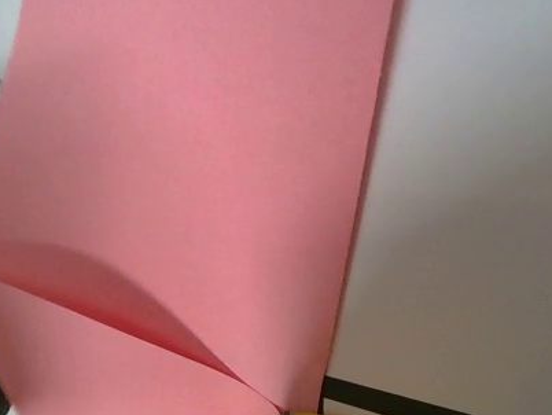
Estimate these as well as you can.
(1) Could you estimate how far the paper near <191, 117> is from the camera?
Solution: about 10.1 cm
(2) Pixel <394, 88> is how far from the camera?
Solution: about 7.7 cm
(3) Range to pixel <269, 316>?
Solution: about 9.4 cm
